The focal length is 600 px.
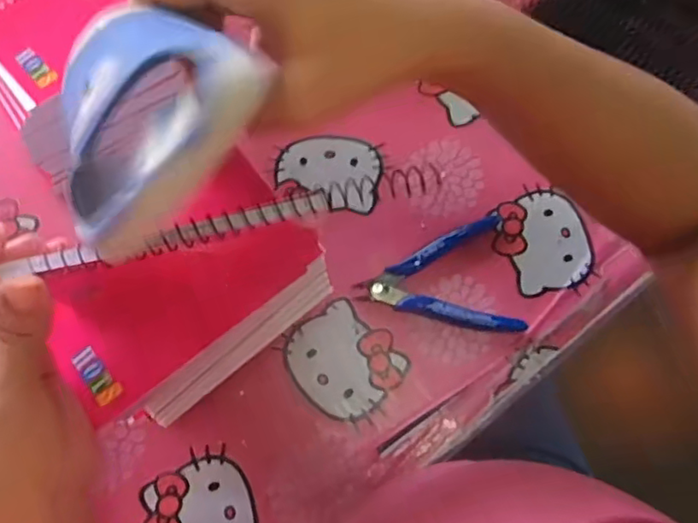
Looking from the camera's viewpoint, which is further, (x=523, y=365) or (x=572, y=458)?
(x=572, y=458)

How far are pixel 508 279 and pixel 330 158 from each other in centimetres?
16.7

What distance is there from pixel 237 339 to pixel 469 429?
17.7cm

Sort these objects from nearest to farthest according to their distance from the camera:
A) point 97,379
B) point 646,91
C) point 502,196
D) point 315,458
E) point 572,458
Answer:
1. point 646,91
2. point 97,379
3. point 315,458
4. point 502,196
5. point 572,458

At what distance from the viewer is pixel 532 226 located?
0.47m

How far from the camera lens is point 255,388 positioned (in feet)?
1.40

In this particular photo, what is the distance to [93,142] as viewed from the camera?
0.20 metres

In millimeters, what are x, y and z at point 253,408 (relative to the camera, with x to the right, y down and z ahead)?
(-67, 103, 422)

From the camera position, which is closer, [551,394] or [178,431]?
[178,431]

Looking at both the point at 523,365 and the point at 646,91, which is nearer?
the point at 646,91

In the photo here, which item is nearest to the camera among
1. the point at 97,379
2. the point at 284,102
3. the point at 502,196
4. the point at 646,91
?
the point at 284,102

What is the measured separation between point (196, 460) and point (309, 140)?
0.834 feet

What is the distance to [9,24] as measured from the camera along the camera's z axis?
0.37 metres

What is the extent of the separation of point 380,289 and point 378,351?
0.05 metres

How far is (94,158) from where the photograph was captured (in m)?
0.20

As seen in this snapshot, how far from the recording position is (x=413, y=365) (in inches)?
17.12

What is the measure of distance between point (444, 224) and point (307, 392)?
0.546 ft

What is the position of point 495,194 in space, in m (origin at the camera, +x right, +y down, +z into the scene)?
(0.116, -0.053, 0.479)

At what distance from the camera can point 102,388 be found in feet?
0.96

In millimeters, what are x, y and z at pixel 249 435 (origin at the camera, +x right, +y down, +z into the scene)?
(-68, 120, 417)

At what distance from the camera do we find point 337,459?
1.360ft

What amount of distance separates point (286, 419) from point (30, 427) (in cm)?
20.9

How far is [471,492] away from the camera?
0.995 feet
